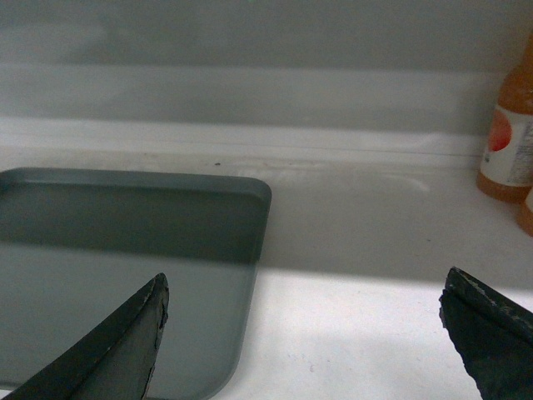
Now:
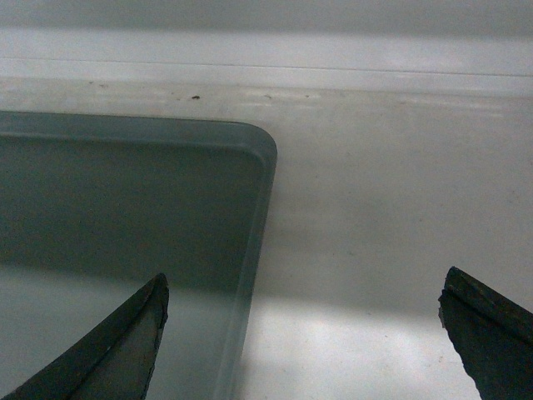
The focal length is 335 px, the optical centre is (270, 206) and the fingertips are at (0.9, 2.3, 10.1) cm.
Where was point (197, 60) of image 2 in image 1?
[220, 141]
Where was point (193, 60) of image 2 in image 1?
[217, 140]
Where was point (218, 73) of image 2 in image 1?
[233, 149]
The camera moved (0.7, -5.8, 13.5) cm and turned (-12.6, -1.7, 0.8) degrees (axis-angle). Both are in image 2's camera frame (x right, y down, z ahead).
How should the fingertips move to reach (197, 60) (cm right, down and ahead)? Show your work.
Match in image 1: (220, 141)
Lens distortion: small
Corrected for the turn = (220, 141) rotated by (12.6, 1.7, -0.8) degrees = (225, 61)
Disparity in x = 225 - 197 = 28 px
Pixels from centre = 225 - 270 = -45 px
Depth = (focal length * move right - pixels from centre * move ahead) / disparity = (335 * 0.7 - (-45) * 13.5) / 28 = (234.5 - (-607.5)) / 28 = 842 / 28 = 30.1 cm
Right of the camera = (x - centre x) * depth / focal length = (197 - 270) * 30.1 / 335 = -6.6 cm
Down from the camera = (y - centre y) * depth / focal length = (60 - 206) * 30.1 / 335 = -13.1 cm
From the fingertips = (right, down, depth) - fingertips = (-6.6, -13.1, 30.1) - (0.9, 2.3, 10.1) = (-7.5, -15.4, 20.0) cm
If I closed now, would that point be between the fingertips? no
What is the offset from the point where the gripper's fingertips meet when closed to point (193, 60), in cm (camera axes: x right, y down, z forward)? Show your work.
Match in image 1: (217, 140)
Lens distortion: small
Corrected for the turn = (217, 140) rotated by (12.6, 1.7, -0.8) degrees = (222, 60)
Disparity in x = 222 - 193 = 29 px
Pixels from centre = 222 - 270 = -48 px
Depth = (focal length * move right - pixels from centre * move ahead) / disparity = (335 * 0.7 - (-48) * 13.5) / 29 = (234.5 - (-648)) / 29 = 882.5 / 29 = 30.4 cm
Right of the camera ~ -7.0 cm
Down from the camera ~ -13.4 cm
From the fingertips = (right, down, depth) - fingertips = (-7.0, -13.4, 30.4) - (0.9, 2.3, 10.1) = (-7.9, -15.7, 20.3) cm
If I closed now, would that point be between the fingertips? no
